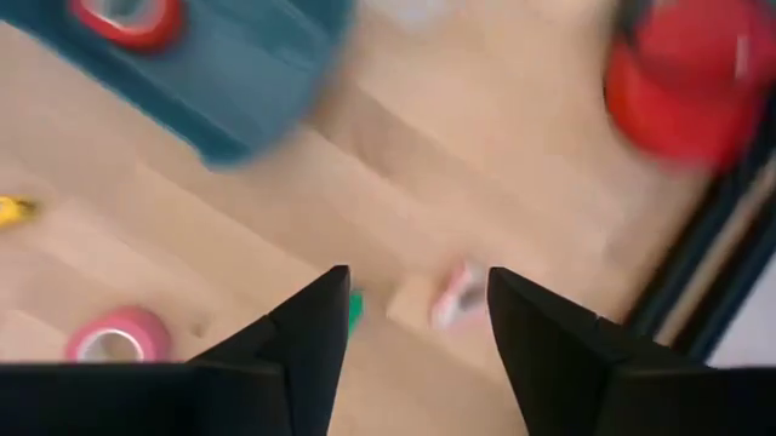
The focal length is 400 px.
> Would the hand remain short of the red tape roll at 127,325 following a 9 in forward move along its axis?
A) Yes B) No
B
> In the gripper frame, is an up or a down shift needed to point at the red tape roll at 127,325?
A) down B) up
A
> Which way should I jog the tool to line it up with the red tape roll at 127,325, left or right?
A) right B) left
B
